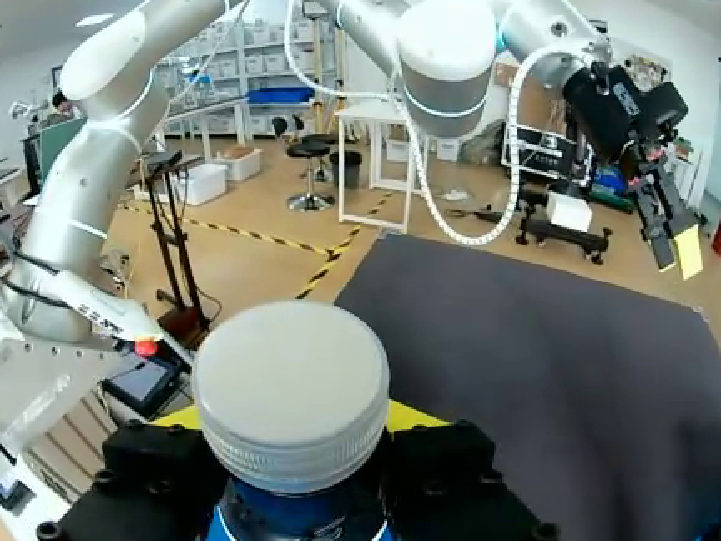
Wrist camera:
Depth-wise, pixel (408, 202) or pixel (486, 126): which comes first?
Answer: Pixel (408, 202), I think.
How far away does pixel (531, 301) sit from the point where this was shot? [feet]
Answer: It's about 1.5 feet away.
In this picture, how far from the camera is pixel (254, 196)? [feet]
Answer: Depth: 8.5 feet.
Pixel (267, 197) — depth? [feet]
Answer: Roughly 8.5 feet.
Is pixel (399, 96) nearer to the camera than pixel (149, 212), or the other way round?
Answer: Pixel (399, 96), it seems.
Tell me the distance between pixel (254, 196) and pixel (267, 197). [feet]
Answer: Around 0.4 feet, point to point.
